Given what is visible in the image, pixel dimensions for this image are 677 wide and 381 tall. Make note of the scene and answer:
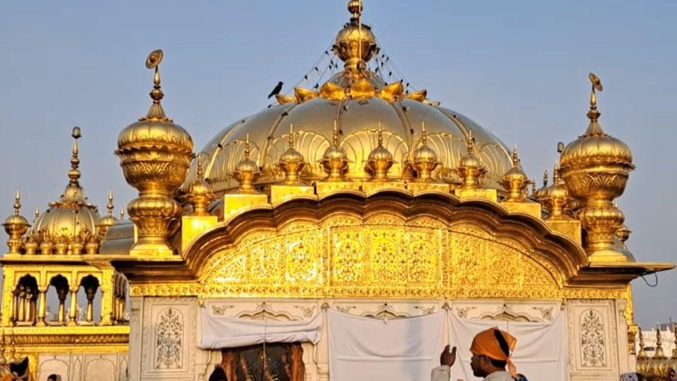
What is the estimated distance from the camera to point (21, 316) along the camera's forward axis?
19017mm

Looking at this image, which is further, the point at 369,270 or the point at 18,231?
the point at 18,231

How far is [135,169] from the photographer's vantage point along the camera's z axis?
11364 mm

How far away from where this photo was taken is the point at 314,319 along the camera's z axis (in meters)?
10.8

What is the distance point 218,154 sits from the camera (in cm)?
1602

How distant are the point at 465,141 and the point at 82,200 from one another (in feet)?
32.9

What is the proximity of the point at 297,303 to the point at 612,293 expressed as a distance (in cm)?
435

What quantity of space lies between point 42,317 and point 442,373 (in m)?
16.7

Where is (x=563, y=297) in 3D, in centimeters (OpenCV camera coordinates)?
(308, 146, 1135)

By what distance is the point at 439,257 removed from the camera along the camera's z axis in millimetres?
11205

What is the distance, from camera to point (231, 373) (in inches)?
420

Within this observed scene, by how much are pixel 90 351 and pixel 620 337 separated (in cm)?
1121

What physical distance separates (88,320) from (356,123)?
867 centimetres

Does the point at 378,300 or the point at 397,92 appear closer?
the point at 378,300

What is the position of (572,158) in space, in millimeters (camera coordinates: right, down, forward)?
(3365, -461, 12020)

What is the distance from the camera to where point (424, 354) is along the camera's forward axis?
10729mm

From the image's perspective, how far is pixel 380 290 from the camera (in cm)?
1099

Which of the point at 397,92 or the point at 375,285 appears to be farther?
the point at 397,92

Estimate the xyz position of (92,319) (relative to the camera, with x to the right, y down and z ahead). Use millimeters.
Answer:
(-5719, 3005, 19652)

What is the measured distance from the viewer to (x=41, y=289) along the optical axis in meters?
19.2

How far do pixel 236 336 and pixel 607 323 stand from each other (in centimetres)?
505
